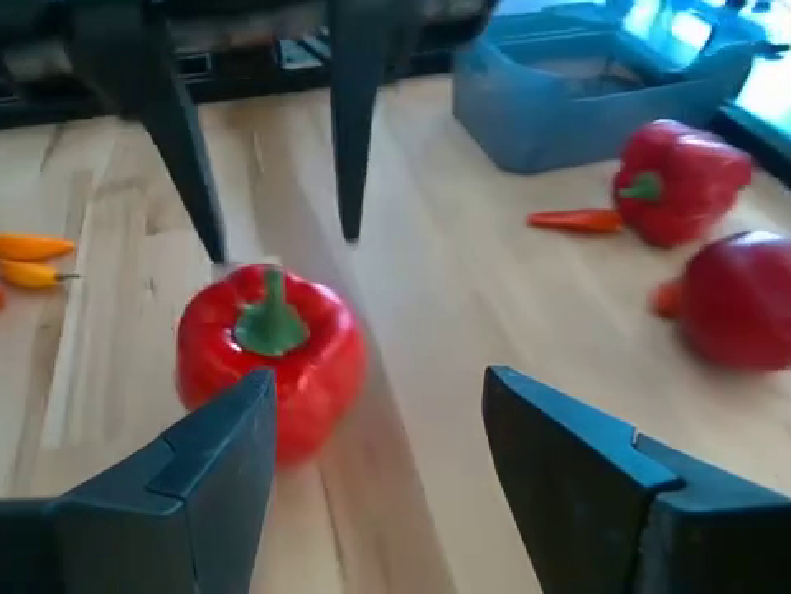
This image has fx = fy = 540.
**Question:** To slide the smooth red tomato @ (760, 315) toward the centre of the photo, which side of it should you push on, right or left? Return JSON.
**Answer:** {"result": "right"}

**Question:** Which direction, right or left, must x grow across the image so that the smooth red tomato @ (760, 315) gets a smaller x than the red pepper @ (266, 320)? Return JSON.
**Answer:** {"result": "left"}

